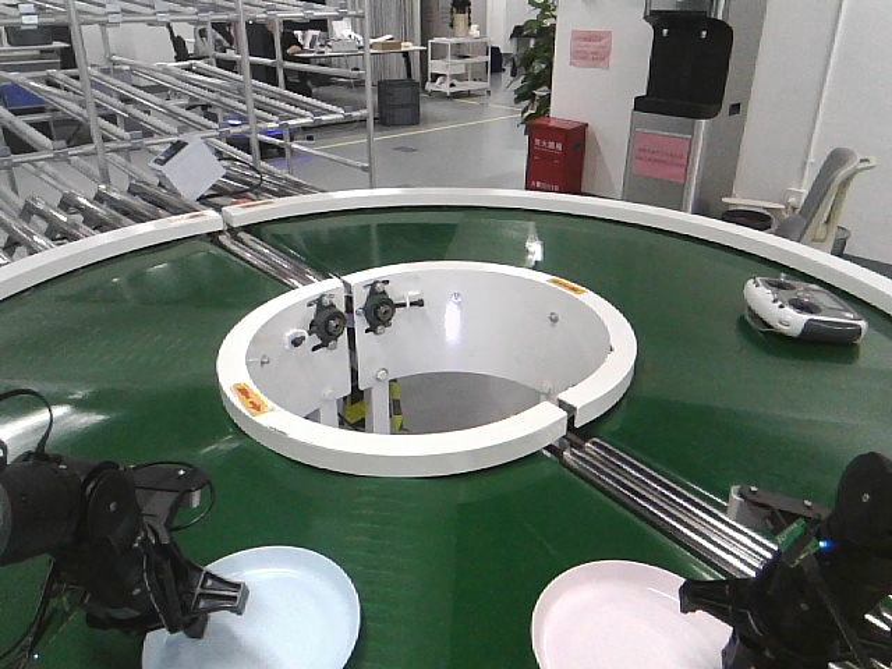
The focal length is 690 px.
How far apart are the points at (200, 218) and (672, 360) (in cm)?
111.9
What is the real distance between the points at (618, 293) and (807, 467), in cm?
52.3
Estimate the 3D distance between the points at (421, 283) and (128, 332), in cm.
52.6
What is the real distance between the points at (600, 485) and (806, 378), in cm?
43.3
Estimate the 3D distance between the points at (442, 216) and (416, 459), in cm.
110.2
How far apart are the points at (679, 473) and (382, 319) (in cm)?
63.6
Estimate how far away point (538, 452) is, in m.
0.85
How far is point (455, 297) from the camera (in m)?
1.34
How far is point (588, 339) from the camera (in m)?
1.17
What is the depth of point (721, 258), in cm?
155.0
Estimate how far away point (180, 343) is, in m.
1.14
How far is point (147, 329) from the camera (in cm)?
117.7
